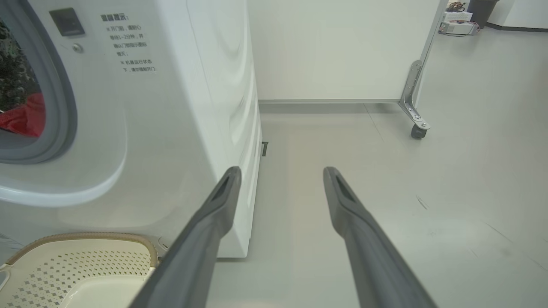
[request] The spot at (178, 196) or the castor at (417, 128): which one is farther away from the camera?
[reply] The castor at (417, 128).
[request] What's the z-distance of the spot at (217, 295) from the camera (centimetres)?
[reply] I'd estimate 42.9 cm.
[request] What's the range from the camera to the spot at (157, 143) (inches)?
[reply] It's about 9.6 in away.
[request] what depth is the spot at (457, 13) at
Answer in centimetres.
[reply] Somewhere near 220.1 cm.
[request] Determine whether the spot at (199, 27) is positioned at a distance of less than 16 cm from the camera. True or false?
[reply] False.
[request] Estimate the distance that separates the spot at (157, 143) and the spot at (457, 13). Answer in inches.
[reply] Somewhere around 134.4 in.
